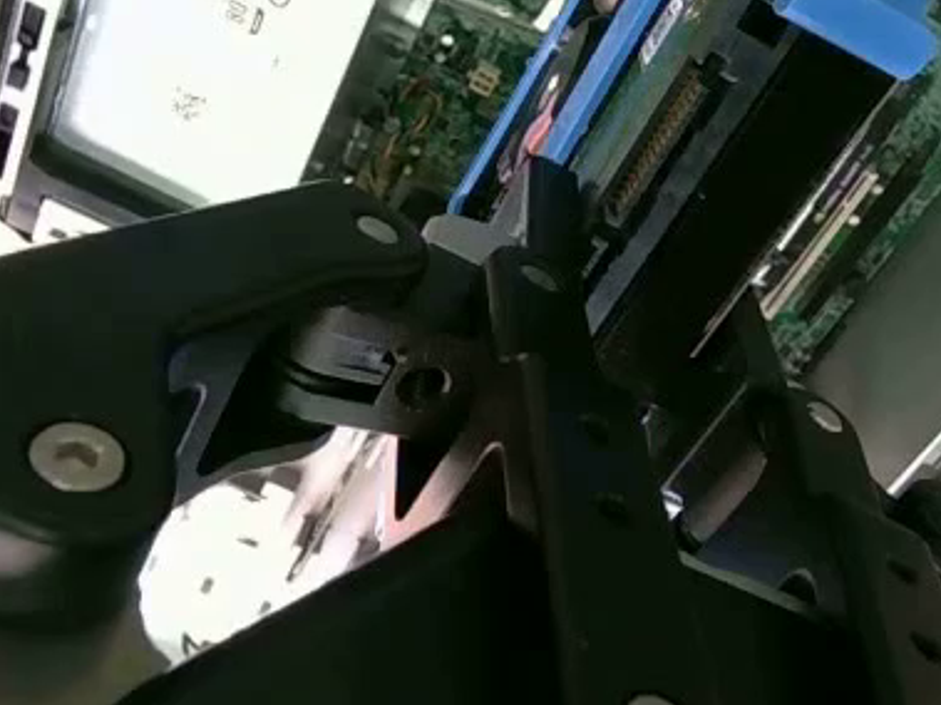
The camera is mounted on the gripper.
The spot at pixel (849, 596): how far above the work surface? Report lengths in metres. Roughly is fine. 0.38 metres
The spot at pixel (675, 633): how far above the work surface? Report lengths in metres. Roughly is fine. 0.39 metres
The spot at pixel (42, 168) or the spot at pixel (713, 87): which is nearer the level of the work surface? the spot at pixel (42, 168)
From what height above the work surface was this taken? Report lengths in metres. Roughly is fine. 0.45 metres
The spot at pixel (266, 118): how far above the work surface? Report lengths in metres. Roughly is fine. 0.16 metres
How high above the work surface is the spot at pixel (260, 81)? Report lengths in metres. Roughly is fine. 0.16 metres
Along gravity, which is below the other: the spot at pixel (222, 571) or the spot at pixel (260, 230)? the spot at pixel (222, 571)
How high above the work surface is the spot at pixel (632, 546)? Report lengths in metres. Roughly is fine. 0.39 metres
